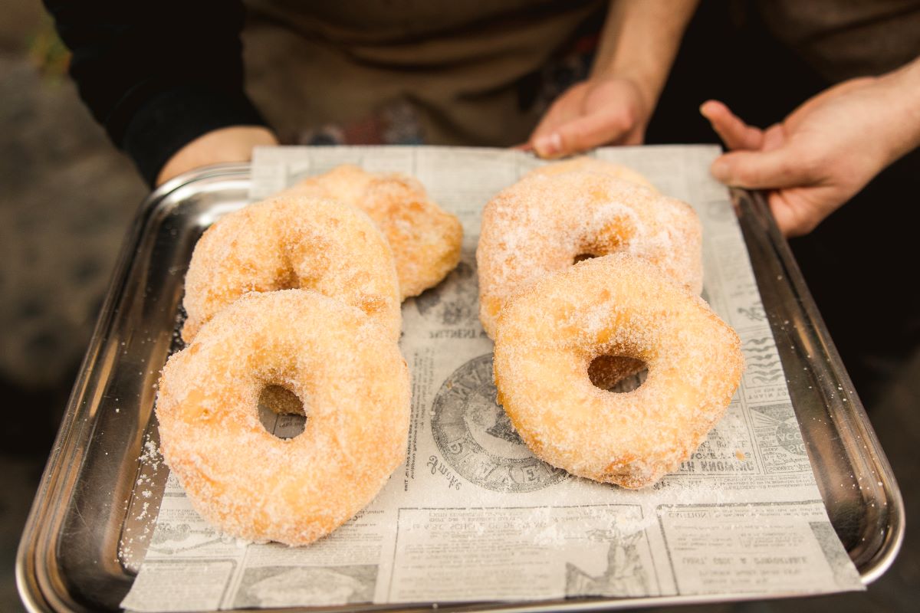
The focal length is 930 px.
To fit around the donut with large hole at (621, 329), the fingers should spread 4.0 inches.
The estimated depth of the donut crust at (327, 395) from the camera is 14.9 inches.
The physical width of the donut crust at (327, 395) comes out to 4.1 inches.
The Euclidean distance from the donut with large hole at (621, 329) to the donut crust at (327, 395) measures 5.0 inches.
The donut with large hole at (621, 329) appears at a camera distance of 15.6 inches.
